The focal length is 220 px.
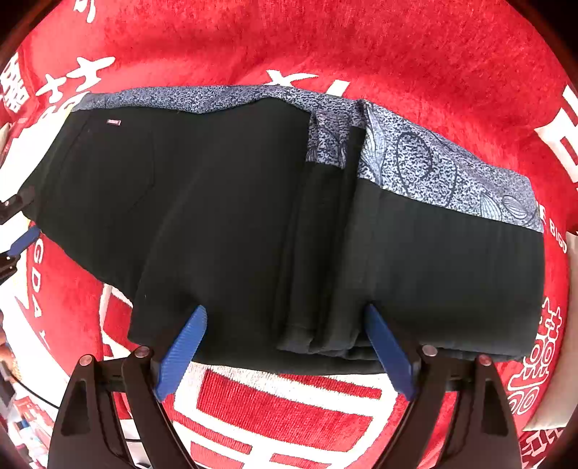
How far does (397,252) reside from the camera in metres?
0.120

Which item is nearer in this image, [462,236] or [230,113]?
[462,236]

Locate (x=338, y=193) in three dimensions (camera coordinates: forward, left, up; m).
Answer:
(0.127, -0.033, 0.032)

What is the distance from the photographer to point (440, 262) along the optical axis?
0.117 m

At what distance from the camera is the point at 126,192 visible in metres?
0.167

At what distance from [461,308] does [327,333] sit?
9.3 centimetres

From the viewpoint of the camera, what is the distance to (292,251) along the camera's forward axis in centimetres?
12.8

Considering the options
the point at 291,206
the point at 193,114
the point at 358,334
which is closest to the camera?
the point at 358,334

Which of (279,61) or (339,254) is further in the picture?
(279,61)

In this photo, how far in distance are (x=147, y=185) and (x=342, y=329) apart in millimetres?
188

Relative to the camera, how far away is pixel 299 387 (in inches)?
5.27

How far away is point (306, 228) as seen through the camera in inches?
4.98

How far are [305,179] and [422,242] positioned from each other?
0.085 meters

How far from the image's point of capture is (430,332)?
10.5 cm

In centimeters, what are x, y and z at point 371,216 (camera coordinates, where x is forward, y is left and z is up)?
(11.3, -4.7, 1.7)

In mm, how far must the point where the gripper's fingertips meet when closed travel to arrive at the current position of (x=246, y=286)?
27

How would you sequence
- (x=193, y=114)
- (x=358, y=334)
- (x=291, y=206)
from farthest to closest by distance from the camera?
1. (x=193, y=114)
2. (x=291, y=206)
3. (x=358, y=334)

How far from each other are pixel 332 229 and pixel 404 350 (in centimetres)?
7.6

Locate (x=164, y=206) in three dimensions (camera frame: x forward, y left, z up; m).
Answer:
(0.155, 0.092, 0.032)

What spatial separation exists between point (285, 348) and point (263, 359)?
0.017m

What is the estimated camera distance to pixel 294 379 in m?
0.135

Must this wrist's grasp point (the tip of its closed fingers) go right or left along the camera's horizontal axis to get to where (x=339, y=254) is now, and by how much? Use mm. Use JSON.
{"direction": "right", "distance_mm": 28}

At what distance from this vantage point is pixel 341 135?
13.0 cm

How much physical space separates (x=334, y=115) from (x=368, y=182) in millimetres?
65

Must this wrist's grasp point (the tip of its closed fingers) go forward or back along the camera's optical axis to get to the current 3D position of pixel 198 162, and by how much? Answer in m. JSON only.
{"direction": "forward", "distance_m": 0.029}

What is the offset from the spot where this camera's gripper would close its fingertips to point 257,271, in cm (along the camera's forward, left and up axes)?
(0.3, 1.7, 2.2)
